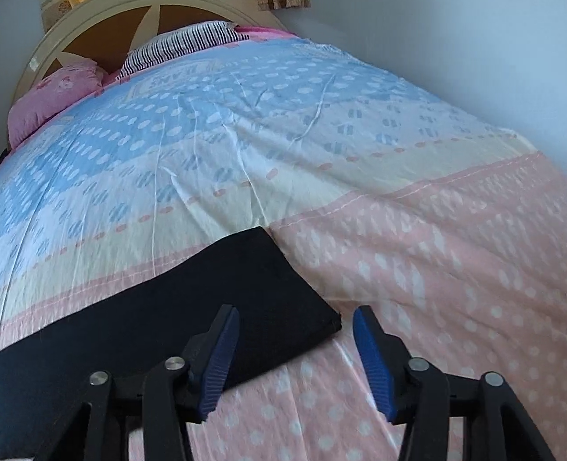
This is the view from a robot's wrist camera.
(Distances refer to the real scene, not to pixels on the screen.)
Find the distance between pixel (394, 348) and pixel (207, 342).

~6.3 cm

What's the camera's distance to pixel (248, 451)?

~12.5 cm

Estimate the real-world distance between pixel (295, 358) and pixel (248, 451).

~7.2 cm

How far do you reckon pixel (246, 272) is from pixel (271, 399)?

~10.2 cm

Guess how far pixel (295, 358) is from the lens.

~16.7 cm

